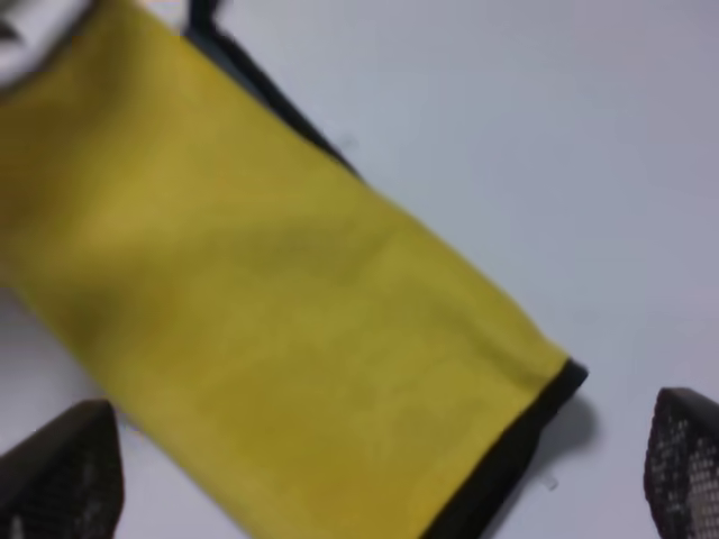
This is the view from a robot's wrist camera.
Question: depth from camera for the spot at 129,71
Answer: approximately 12.9 inches

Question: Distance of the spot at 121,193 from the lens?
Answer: approximately 11.9 inches

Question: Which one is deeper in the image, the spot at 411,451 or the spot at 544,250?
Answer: the spot at 544,250

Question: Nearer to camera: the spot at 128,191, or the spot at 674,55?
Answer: the spot at 128,191

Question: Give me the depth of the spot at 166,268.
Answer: approximately 11.4 inches

